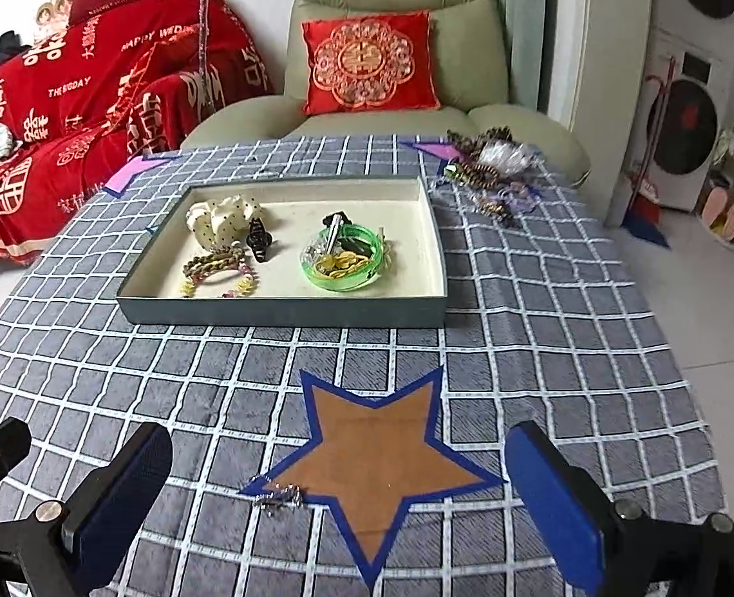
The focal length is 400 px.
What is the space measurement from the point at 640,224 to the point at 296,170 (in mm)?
1551

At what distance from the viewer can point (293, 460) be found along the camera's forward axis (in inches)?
9.50

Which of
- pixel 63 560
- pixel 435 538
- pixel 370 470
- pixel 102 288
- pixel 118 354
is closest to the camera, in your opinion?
pixel 63 560

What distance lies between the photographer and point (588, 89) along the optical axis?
1.023 m

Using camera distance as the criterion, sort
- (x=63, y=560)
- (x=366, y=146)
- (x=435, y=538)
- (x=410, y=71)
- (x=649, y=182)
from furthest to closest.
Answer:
(x=649, y=182), (x=410, y=71), (x=366, y=146), (x=435, y=538), (x=63, y=560)

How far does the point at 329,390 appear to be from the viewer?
0.924ft

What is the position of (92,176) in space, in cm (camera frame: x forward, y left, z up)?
(103.9, 90.0, 41.7)

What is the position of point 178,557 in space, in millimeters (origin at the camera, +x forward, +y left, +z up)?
(185, 113, -160)

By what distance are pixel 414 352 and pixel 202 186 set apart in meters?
0.341

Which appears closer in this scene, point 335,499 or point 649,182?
point 335,499

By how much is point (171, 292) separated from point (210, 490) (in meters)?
0.211

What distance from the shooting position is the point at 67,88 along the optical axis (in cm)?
129.5

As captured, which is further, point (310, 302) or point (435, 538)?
point (310, 302)

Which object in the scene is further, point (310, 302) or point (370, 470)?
point (310, 302)

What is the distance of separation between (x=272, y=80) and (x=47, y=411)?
1.825 metres

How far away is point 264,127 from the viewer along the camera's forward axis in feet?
3.042

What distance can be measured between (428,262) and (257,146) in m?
0.412

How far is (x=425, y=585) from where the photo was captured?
0.181m

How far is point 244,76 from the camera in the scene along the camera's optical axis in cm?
144.1

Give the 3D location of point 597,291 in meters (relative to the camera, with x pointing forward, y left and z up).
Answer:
(0.359, -0.239, 0.010)

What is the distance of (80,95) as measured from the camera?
130.7 cm

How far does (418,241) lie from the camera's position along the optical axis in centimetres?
41.2

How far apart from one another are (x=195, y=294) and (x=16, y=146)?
2.032 metres
